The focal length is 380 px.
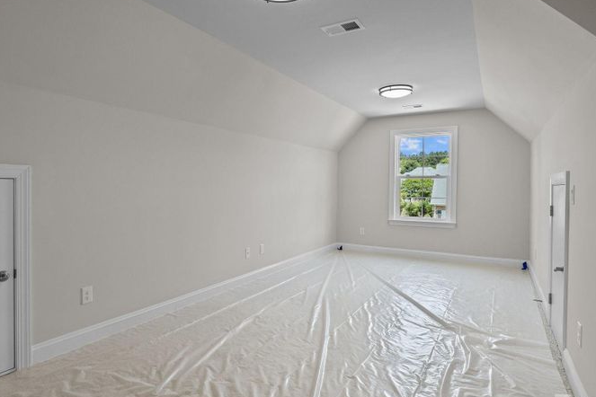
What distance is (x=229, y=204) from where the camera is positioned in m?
4.74

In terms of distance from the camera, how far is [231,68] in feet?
12.5

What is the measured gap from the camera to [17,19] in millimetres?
2232

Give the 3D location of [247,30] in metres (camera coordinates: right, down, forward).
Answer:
(-0.43, -1.43, 3.20)

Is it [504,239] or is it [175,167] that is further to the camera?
[504,239]

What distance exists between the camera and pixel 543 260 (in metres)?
4.35

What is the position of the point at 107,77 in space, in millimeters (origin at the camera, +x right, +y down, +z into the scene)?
(-1541, -975, 2974)

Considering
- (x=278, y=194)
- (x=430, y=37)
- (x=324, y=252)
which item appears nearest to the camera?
(x=430, y=37)

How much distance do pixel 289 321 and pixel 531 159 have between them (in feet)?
15.4

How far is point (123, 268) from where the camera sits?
338 centimetres

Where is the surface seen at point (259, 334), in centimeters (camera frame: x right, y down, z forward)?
(-35, 121, 333)

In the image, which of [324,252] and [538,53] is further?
[324,252]

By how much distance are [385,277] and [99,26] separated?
449 centimetres

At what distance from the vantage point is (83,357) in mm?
2814

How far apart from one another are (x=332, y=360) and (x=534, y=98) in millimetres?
3154

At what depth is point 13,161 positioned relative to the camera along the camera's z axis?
8.43 feet

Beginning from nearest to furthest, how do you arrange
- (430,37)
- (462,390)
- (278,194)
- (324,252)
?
(462,390) → (430,37) → (278,194) → (324,252)

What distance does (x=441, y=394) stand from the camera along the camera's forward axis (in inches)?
96.9

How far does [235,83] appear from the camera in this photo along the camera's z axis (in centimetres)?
402

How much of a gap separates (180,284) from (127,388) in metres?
1.63

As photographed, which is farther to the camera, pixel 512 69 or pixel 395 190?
pixel 395 190

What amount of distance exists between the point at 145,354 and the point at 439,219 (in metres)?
5.53

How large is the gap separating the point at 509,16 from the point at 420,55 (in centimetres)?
131
